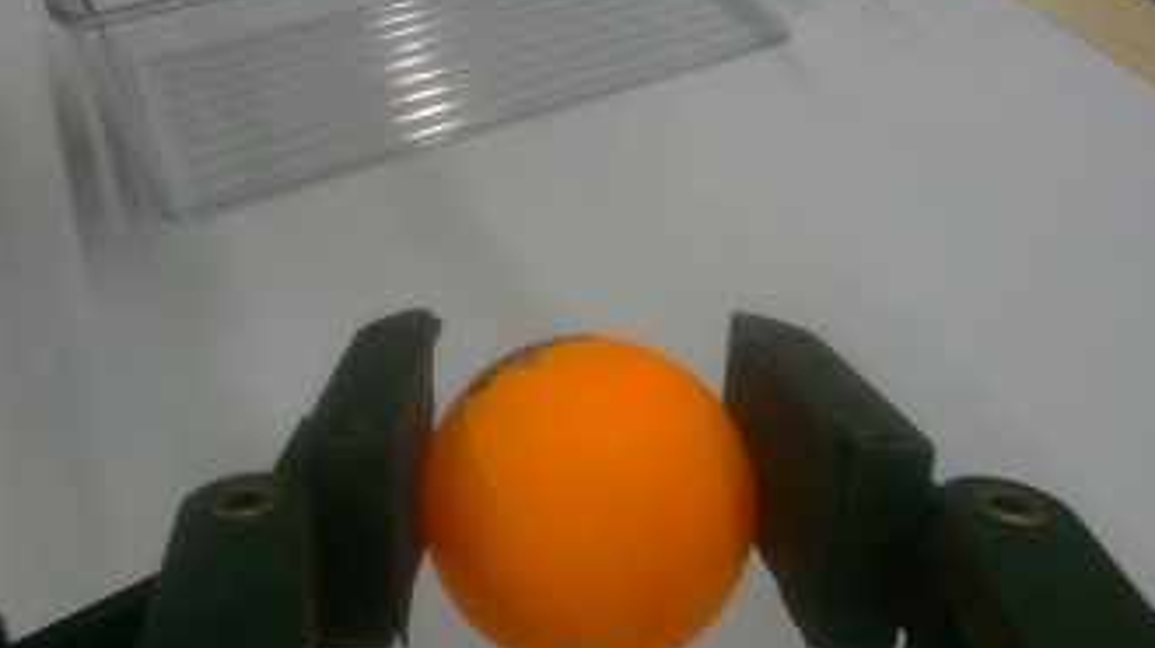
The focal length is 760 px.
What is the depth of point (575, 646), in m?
0.069
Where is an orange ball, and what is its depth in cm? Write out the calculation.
Position in the image: (589, 492)
Edge pixels: (470, 387), (705, 622)
Apparent size = sqrt((705 - 470)**2 + (622 - 387)**2) = 332 px
True size ~ 3.1 cm
Distance from the camera = focal length * true size / apparent size = 760 * 3.1 / 332 = 7.1 cm
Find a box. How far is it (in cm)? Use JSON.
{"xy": [278, 12], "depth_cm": 20.7}
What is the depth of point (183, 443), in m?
0.200
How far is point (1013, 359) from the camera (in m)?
0.220
